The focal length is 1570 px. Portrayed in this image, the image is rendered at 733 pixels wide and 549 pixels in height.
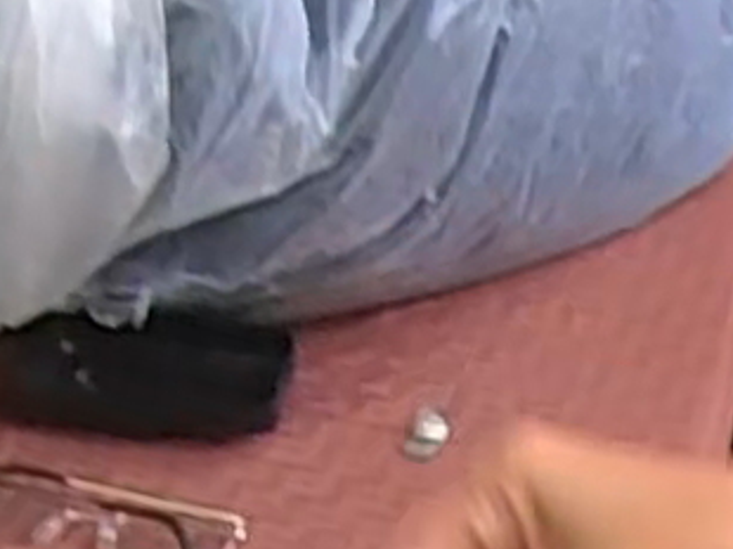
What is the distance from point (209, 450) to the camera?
2.131ft

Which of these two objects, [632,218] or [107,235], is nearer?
[107,235]

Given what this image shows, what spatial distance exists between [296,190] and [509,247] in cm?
12.8

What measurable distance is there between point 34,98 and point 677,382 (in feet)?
0.93

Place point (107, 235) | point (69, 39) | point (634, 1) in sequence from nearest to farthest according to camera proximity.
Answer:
point (69, 39)
point (107, 235)
point (634, 1)

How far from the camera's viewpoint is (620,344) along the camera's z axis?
0.67 m

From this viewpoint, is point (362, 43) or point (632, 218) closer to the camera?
point (362, 43)

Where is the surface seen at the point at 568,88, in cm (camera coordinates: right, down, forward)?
(8.3, -7.6, 64.8)

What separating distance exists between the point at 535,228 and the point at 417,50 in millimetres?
123

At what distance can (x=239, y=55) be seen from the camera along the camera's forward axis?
1.736ft

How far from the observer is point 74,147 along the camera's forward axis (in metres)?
0.55

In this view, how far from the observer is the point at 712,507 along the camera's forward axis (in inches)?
14.91

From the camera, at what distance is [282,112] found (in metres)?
0.56

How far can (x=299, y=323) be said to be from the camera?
0.69 m

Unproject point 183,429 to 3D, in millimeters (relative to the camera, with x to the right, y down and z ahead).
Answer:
(-75, 64, 659)

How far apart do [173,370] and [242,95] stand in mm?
169

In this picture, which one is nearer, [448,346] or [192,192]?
[192,192]

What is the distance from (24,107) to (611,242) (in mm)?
283

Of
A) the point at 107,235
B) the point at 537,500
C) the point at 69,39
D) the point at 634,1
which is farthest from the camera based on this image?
the point at 634,1

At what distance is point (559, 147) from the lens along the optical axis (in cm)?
65.7

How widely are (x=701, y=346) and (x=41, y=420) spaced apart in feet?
0.92

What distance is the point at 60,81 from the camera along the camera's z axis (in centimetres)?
53.5

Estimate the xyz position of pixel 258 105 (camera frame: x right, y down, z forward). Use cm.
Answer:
(-3.5, -5.6, 53.8)
